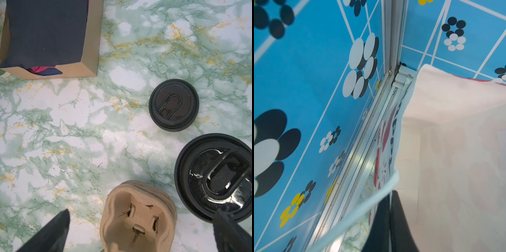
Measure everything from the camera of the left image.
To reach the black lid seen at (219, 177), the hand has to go right.
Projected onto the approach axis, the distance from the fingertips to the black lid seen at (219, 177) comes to 5.4 cm.
